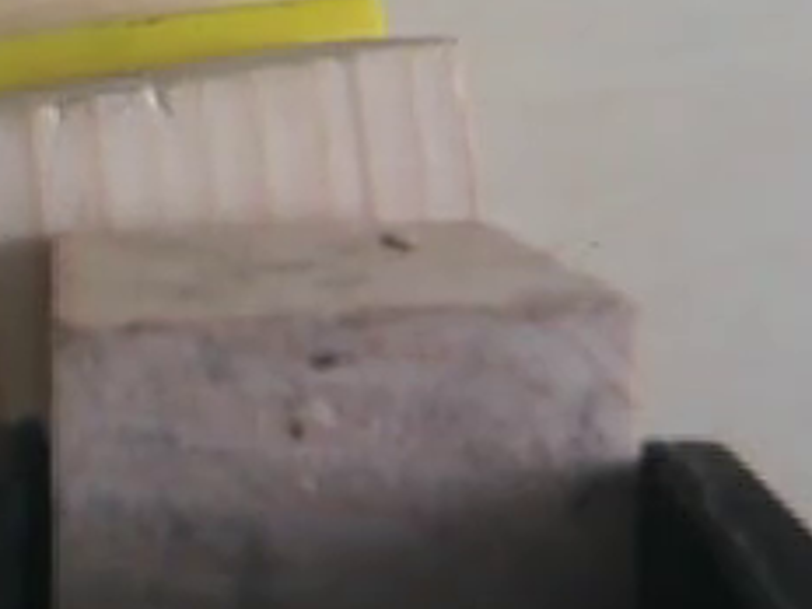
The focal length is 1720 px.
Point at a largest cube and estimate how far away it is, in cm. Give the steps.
Location: (341, 446)
Endpoints: (57, 570), (631, 570)
Size in pixels = 631 - 57 = 574 px
Physical size ≈ 3.6 cm
Distance from the camera = focal length · physical size / size in pixels = 1720 · 3.6 / 574 = 10.8 cm
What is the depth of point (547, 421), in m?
0.110
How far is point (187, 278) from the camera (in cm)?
12.3
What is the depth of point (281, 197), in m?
0.153
